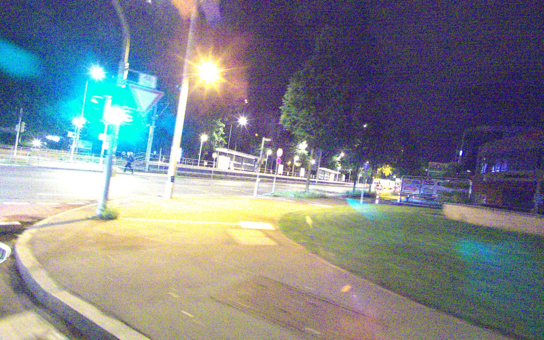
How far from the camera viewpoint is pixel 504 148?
45577 millimetres

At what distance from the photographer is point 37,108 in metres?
39.9

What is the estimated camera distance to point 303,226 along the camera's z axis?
7.64 m

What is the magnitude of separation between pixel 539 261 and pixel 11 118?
54.5 m

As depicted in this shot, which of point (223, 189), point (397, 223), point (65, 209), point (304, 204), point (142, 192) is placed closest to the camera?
point (397, 223)

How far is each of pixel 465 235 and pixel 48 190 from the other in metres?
13.3

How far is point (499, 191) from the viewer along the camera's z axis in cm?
5251

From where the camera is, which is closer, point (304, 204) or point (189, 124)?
point (304, 204)

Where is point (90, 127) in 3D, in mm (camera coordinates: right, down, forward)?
(-28740, -7612, 43905)

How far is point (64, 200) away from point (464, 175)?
1592cm

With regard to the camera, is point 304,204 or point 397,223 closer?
point 397,223

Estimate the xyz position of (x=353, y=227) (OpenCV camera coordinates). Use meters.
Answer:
(2.05, 1.23, 7.10)

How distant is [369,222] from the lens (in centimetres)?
747

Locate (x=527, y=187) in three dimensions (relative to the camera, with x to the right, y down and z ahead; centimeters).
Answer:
(4604, 171, 5068)

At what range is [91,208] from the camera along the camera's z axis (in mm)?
7864

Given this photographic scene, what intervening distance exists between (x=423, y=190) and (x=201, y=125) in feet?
128

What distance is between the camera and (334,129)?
21.7 meters

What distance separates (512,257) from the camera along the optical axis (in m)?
4.83

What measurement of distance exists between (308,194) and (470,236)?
633 inches

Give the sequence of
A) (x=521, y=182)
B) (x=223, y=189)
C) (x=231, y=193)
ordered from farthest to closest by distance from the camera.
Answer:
(x=521, y=182)
(x=223, y=189)
(x=231, y=193)

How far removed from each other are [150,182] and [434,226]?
17.0m

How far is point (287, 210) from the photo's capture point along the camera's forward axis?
38.8 ft

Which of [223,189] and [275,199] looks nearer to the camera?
[275,199]
